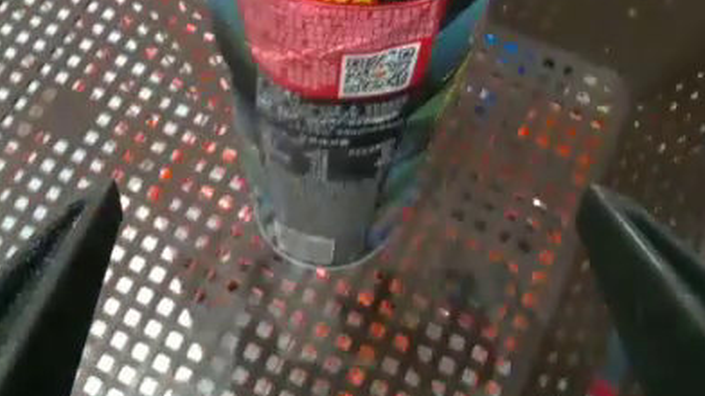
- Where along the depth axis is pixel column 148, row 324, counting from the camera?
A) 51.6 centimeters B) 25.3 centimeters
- B) 25.3 centimeters
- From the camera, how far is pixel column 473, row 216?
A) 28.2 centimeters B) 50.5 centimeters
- A) 28.2 centimeters
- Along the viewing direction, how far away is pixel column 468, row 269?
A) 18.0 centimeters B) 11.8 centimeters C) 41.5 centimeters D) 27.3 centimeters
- D) 27.3 centimeters
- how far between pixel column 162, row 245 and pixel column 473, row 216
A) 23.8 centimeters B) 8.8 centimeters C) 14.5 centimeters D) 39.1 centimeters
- C) 14.5 centimeters
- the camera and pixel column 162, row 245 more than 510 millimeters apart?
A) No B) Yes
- A) No
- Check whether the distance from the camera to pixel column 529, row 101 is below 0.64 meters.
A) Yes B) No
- A) Yes
